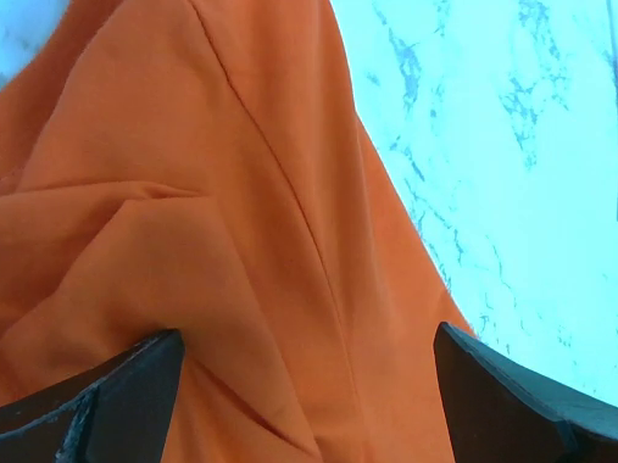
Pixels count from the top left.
To push the orange fabric at <196, 187> off the farther of the photo's left and right edges, which side of it do I poke, right or left?
A: left
B: right
Answer: A: left
The orange fabric at <196, 187> should sit in the middle of the final image. Adding canvas is not allowed, only trimming: which side, right or left?
A: left
B: right
Answer: B: right
